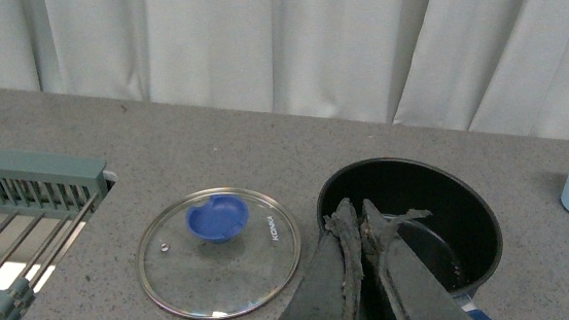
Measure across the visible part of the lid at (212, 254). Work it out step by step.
Real span ≈ 17.0 cm
Endpoints: (137, 265), (299, 242)
Span in pixels = √((299 − 137)² + (265 − 242)²) = 164 px
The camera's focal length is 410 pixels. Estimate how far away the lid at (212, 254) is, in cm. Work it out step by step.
Depth = focal length × real span / span in pixels = 410 × 17.0 / 164 = 42.5 cm
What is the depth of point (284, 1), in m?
0.594
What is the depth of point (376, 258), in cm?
7.9
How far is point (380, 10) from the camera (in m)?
0.566
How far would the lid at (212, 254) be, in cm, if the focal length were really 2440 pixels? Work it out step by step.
Depth = focal length × real span / span in pixels = 2440 × 17.0 / 164 = 252.9 cm
